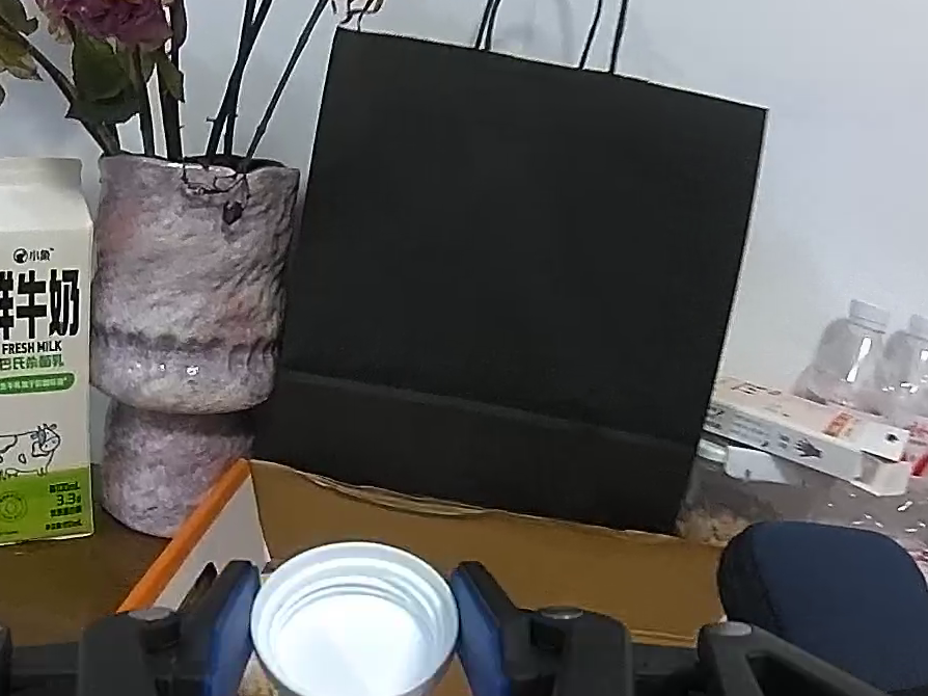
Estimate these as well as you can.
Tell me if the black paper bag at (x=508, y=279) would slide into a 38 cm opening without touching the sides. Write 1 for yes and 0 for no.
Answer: 1
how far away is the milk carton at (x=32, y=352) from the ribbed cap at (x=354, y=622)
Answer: approximately 34.8 cm
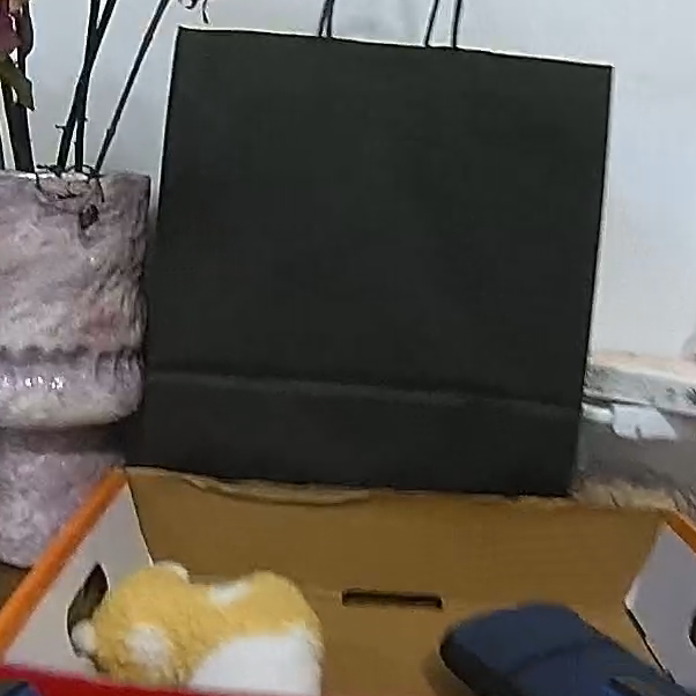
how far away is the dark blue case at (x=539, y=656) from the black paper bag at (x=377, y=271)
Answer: approximately 23.0 cm
